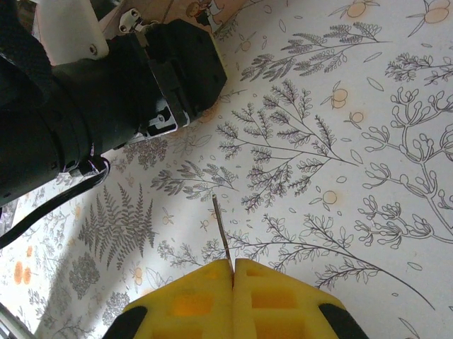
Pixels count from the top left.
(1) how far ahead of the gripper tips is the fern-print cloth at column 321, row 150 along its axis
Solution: 10.8 centimetres.
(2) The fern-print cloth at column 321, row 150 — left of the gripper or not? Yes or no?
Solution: No.
